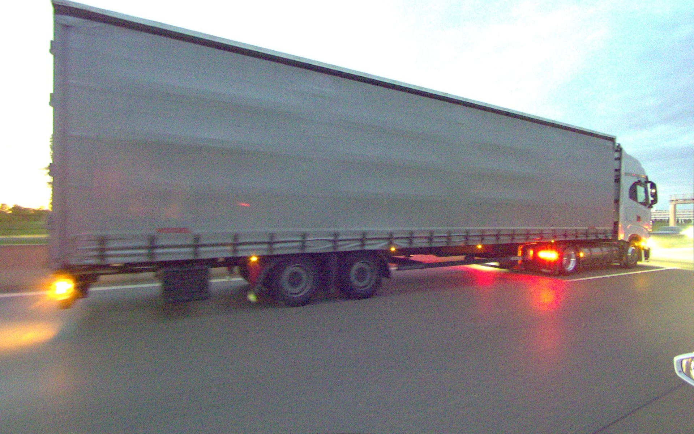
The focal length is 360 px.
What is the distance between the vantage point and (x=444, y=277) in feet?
31.2

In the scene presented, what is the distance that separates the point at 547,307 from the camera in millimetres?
6288

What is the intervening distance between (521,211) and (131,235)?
8.18 m

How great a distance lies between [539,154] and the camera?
29.9ft

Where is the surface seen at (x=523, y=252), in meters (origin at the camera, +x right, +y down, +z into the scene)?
(4.35, 0.79, 8.90)

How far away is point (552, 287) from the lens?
824 cm

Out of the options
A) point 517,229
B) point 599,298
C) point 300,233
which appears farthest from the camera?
point 517,229

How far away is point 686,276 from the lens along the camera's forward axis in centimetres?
1023

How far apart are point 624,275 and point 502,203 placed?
16.4ft

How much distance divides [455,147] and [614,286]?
5.05 metres

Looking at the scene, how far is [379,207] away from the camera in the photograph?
664 cm

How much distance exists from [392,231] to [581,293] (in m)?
4.46

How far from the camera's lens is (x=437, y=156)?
732 centimetres

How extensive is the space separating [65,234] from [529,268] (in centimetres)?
929

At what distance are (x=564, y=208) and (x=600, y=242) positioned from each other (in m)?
2.38

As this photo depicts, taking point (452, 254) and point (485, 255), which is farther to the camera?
point (485, 255)

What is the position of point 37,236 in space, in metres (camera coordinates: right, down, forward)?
(-3.67, 0.19, 4.19)

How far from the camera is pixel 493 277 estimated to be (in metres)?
9.36

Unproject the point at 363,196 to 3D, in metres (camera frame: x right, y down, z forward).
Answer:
(0.26, -0.40, 6.50)

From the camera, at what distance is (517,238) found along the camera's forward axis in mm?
8712

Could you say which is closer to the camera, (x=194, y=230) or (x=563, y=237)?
(x=194, y=230)

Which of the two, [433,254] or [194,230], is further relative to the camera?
[433,254]

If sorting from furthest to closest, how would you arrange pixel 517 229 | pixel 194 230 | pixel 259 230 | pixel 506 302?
pixel 517 229 → pixel 506 302 → pixel 259 230 → pixel 194 230
